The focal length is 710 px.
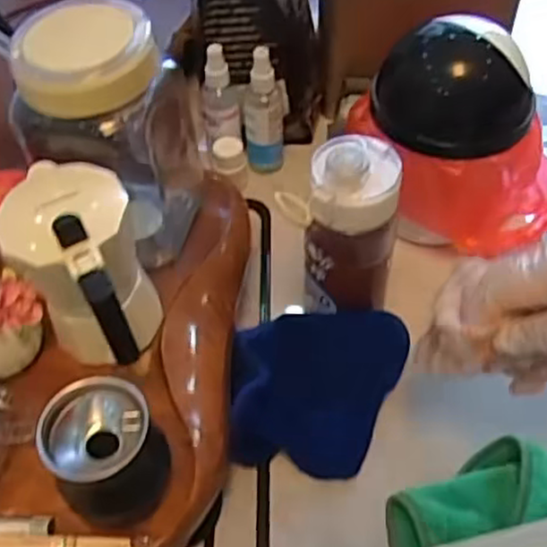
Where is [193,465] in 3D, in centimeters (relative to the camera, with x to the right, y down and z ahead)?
(-5.5, 13.1, 48.0)

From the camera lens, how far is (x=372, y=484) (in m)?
0.540

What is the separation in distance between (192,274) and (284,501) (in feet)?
0.637

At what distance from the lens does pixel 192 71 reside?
80.9cm

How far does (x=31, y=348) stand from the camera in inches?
20.21

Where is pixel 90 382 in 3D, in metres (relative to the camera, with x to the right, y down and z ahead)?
(-0.111, 0.067, 0.427)

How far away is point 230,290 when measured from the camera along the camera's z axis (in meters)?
0.583

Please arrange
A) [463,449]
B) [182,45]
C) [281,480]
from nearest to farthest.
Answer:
[281,480], [182,45], [463,449]

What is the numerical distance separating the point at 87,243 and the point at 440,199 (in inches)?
12.89

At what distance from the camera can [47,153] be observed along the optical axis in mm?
496

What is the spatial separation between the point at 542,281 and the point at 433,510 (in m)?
0.201

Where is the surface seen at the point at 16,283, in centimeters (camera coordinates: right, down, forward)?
(-18.0, 0.7, 49.0)

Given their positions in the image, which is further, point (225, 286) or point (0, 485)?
point (225, 286)

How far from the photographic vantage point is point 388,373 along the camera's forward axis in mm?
564

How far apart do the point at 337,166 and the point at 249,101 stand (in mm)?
227

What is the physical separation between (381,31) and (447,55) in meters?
0.143

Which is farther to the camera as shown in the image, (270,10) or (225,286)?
(270,10)

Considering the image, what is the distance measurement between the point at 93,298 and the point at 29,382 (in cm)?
14.1

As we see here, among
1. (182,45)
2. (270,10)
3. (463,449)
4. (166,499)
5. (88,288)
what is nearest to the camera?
(88,288)

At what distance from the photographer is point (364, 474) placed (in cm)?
54.7

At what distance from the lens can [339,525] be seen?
0.520m

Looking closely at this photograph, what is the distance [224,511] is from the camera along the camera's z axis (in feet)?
1.765
